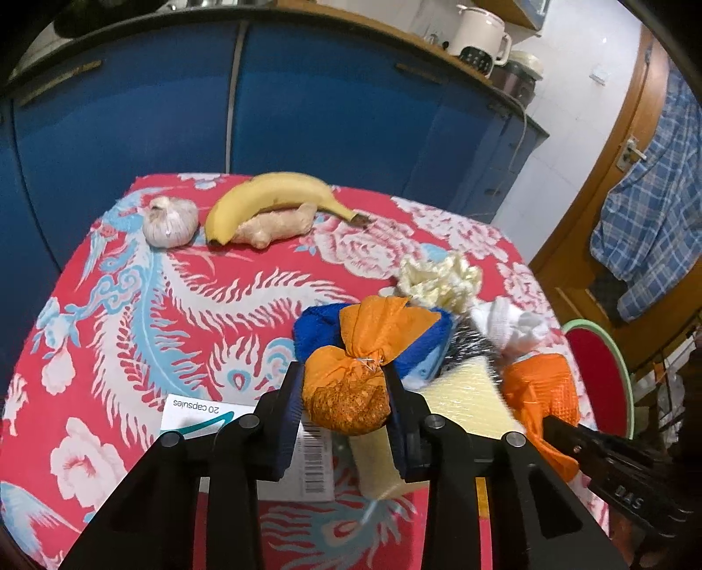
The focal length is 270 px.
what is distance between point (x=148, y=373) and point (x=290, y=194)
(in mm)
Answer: 210mm
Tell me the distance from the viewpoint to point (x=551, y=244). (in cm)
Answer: 97.0cm
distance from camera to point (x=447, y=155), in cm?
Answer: 67.1cm
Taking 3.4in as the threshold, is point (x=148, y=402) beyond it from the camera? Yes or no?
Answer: yes
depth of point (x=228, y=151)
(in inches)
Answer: 15.0in
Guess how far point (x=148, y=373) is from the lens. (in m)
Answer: 0.135m
